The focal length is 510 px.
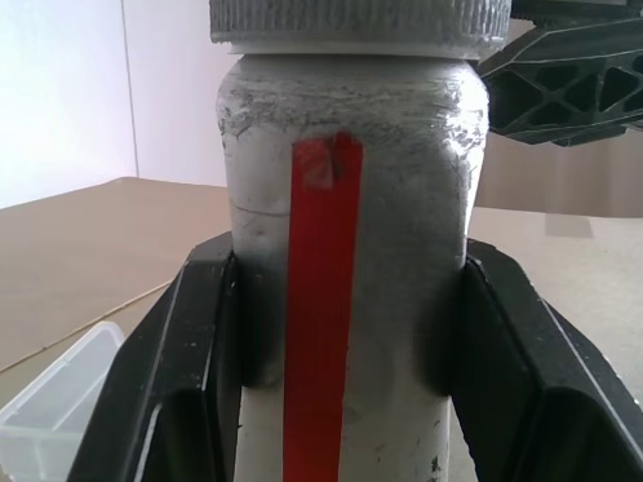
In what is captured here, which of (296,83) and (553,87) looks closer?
(296,83)

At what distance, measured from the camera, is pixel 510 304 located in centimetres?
7.1

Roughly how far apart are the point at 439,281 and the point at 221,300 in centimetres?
3.2

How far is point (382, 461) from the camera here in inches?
3.32

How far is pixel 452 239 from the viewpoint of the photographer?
7.4cm

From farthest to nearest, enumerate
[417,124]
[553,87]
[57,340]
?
1. [57,340]
2. [553,87]
3. [417,124]

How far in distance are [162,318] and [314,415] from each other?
0.029m

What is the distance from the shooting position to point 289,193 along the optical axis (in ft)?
0.226

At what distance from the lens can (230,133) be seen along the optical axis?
0.072m

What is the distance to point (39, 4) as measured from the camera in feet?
2.329

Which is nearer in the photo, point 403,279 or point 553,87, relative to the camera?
point 403,279

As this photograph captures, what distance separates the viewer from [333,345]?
7.5 centimetres

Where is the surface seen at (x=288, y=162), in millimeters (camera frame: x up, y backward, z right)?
(11, -67, -4)

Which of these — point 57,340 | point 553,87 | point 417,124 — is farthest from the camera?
point 57,340

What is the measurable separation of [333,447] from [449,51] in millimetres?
62

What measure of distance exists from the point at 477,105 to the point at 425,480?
64 mm

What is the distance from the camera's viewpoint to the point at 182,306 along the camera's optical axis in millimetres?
70

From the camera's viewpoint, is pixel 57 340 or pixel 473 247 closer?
pixel 473 247

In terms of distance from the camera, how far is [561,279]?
451 millimetres

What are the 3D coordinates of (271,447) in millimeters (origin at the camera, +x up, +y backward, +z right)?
(-34, -86, -8)

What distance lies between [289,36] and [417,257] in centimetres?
3.4

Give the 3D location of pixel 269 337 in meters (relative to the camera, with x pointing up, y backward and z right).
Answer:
(-0.015, -0.079, -0.008)
